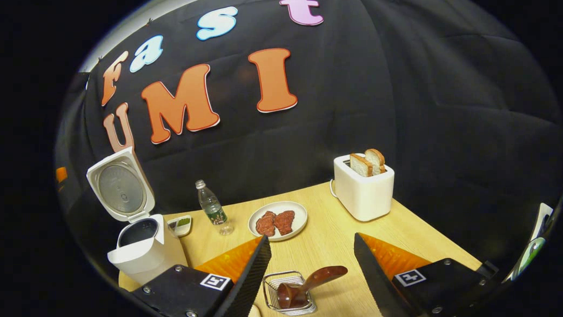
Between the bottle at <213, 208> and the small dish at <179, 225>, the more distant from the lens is the small dish.
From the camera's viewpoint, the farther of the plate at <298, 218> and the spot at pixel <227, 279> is the plate at <298, 218>.
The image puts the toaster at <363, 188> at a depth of 39 cm.
